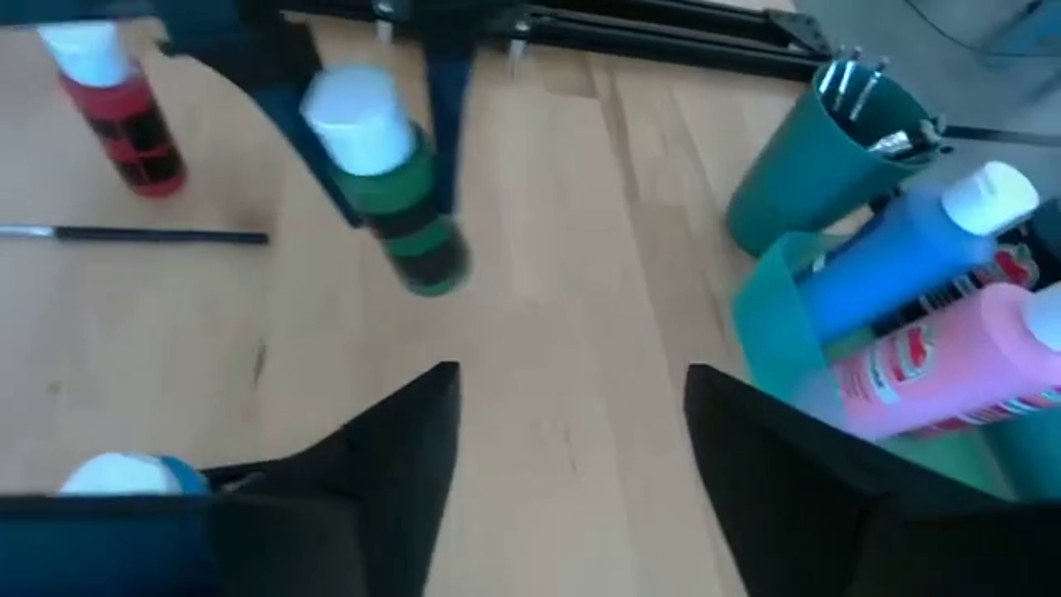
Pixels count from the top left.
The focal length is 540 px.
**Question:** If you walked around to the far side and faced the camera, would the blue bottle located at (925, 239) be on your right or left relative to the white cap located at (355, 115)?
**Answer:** left

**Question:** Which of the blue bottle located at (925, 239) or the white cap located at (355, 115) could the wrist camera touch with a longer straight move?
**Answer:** the blue bottle

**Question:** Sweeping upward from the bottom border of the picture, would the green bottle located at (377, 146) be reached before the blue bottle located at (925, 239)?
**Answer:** no

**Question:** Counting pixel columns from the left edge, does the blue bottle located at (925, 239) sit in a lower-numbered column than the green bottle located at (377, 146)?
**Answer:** no

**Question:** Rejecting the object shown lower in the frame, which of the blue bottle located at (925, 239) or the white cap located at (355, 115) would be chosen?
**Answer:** the white cap

